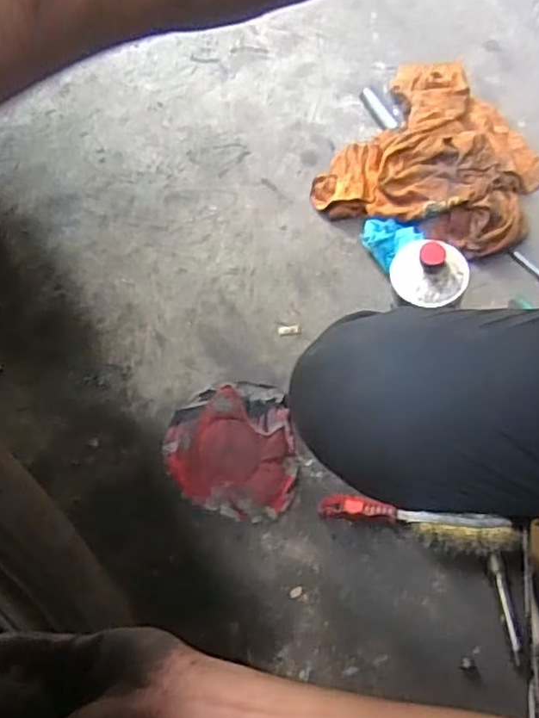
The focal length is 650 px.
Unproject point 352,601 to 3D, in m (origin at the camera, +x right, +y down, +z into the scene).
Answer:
(0.100, 0.284, 0.742)

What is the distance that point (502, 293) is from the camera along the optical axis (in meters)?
0.882

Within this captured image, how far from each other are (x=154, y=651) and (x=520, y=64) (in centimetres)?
105.5

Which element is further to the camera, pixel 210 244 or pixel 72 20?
pixel 210 244

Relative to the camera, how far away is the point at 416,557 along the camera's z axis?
74.8 centimetres

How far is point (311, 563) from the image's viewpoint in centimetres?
76.7

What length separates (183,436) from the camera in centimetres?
84.9

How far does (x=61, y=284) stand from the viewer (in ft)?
3.194

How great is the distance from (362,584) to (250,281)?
0.452 meters

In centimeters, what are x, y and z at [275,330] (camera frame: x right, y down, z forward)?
(1.3, -3.9, 90.4)

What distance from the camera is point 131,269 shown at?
974mm

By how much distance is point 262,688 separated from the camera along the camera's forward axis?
332 millimetres

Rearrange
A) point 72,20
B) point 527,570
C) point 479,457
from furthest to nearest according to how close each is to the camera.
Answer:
point 527,570 → point 479,457 → point 72,20

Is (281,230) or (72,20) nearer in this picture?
(72,20)

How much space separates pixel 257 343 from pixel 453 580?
401mm

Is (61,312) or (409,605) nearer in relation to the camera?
(409,605)

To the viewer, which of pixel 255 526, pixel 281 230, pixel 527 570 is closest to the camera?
pixel 527 570

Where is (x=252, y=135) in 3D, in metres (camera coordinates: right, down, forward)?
(-0.021, -0.355, 1.055)

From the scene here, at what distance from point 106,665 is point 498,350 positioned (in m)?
0.293

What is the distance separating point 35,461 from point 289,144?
603 mm

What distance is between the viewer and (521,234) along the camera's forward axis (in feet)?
2.928

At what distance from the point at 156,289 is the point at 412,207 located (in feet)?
1.258

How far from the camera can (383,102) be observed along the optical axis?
1.022 metres
